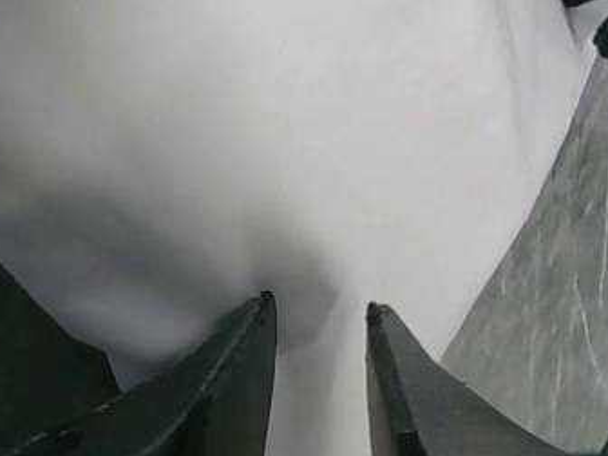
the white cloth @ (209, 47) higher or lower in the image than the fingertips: Higher.
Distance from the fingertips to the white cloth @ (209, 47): 5.9 centimetres.
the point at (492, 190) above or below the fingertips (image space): Above.
